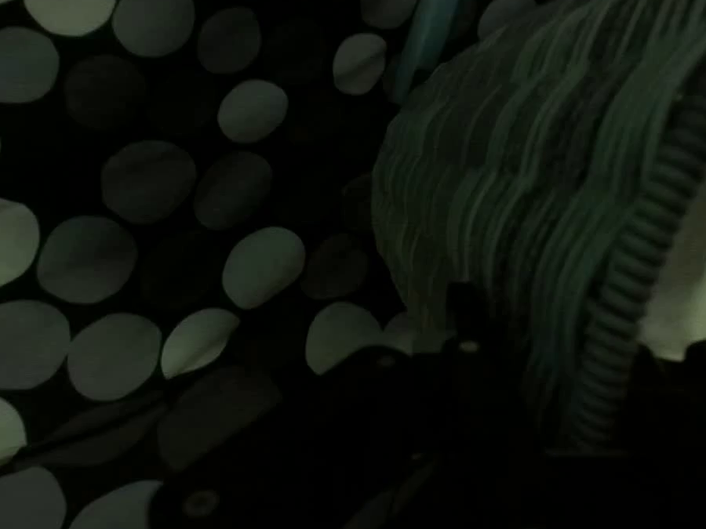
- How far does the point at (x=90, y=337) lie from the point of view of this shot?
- 13.7 inches.
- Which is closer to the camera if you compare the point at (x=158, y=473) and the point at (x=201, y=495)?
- The point at (x=201, y=495).
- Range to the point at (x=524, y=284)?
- 5.1 inches.
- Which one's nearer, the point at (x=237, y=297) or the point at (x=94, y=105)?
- The point at (x=94, y=105).
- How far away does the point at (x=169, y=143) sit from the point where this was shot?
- 13.3 inches.
